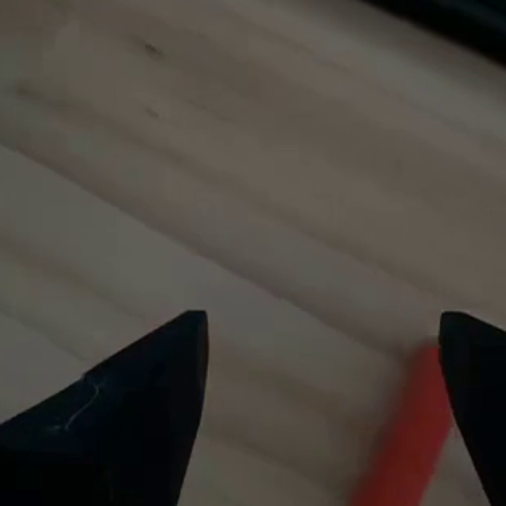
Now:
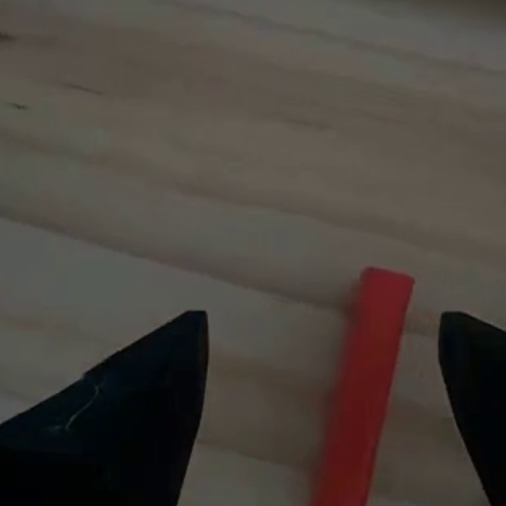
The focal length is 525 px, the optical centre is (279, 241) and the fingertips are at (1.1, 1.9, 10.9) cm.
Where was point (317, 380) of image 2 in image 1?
[371, 415]
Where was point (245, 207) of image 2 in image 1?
[329, 247]
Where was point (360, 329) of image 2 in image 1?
[417, 382]
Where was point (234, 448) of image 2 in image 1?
[279, 460]
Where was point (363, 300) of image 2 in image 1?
[420, 354]
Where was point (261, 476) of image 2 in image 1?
[300, 490]
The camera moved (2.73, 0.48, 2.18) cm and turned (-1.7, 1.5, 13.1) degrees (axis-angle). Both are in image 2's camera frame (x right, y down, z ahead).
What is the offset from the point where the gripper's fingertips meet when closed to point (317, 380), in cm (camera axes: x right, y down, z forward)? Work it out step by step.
Same point in image 1: (371, 415)
Lens distortion: small
With the camera's turn undone = (371, 415) rotated by (1.7, -1.5, -13.1) degrees = (391, 374)
Parallax in x = 391 − 317 = 74 px
Pixels from centre = 391 − 279 = 112 px
Depth = (focal length × move right − pixels from centre × move ahead) / parallax = (525 × 2.73 − 112 × 2.18) / 74 = (1433.25 − 244.16) / 74 = 1189.09 / 74 = 16.1 cm
Right of the camera = (x − centre x) × depth / focal length = (317 − 279) × 16.1 / 525 = 1.2 cm
Down from the camera = (y − centre y) × depth / focal length = (380 − 241) × 16.1 / 525 = 4.3 cm
Offset = (right, down, depth) − fingertips = (1.2, 4.3, 16.1) − (1.1, 1.9, 10.9) = (0.1, 2.4, 5.2) cm
If I closed now, would that point be between the fingertips? no
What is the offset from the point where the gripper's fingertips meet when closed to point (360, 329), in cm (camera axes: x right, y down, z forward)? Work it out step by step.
Same point in image 1: (417, 382)
Lens distortion: small
With the camera's turn undone = (417, 382) rotated by (1.7, -1.5, -13.1) degrees = (428, 332)
Parallax in x = 428 − 360 = 68 px
Pixels from centre = 428 − 279 = 149 px
Depth = (focal length × move right − pixels from centre × move ahead) / parallax = (525 × 2.73 − 149 × 2.18) / 68 = (1433.25 − 324.82) / 68 = 1108.43 / 68 = 16.3 cm
Right of the camera = (x − centre x) × depth / focal length = (360 − 279) × 16.3 / 525 = 2.5 cm
Down from the camera = (y − centre y) × depth / focal length = (329 − 241) × 16.3 / 525 = 2.7 cm
Offset = (right, down, depth) − fingertips = (2.5, 2.7, 16.3) − (1.1, 1.9, 10.9) = (1.4, 0.8, 5.4) cm
If I closed now, would that point be between the fingertips? no
